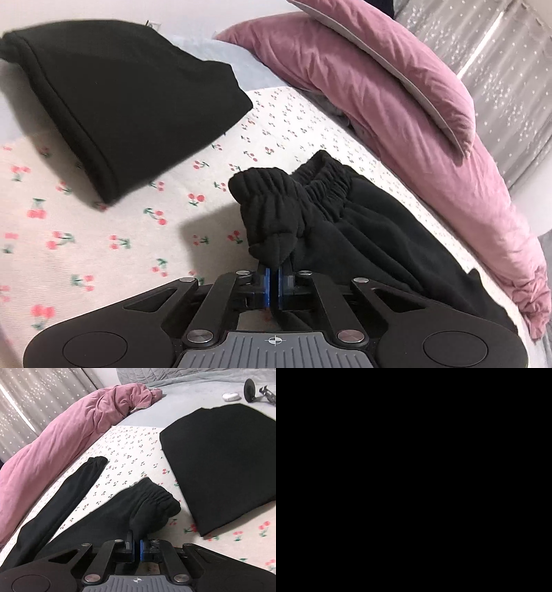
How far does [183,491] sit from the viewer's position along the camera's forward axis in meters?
0.19

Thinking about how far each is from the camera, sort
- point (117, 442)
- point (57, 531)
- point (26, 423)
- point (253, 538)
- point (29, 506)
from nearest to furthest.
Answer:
point (253, 538) < point (57, 531) < point (117, 442) < point (29, 506) < point (26, 423)

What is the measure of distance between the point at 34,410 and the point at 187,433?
7.843 feet

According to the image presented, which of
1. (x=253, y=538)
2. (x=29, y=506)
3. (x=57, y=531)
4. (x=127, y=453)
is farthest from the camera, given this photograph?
(x=29, y=506)

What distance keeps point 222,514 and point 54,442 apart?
68.8 cm

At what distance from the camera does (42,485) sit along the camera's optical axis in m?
0.58

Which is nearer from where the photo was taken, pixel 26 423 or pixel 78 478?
pixel 78 478

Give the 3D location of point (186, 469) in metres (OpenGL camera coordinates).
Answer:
(0.066, 0.016, -0.203)

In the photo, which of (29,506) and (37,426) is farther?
(37,426)

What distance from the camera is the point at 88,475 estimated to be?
15.92 inches

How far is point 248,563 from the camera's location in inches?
3.90

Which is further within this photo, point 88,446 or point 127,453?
point 88,446

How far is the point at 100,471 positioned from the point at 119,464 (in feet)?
0.21

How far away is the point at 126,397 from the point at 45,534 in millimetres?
691

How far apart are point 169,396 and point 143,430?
35.9cm

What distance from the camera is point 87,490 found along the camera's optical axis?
365mm

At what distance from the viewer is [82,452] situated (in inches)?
26.24

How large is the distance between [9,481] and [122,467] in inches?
23.19

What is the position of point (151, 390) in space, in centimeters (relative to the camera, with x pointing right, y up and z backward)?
(6.6, 45.7, -67.4)

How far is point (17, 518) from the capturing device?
1.730ft

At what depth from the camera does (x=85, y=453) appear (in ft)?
2.12

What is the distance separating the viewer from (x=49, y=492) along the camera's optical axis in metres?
0.56

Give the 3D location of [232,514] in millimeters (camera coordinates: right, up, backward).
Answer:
(97, -33, -130)
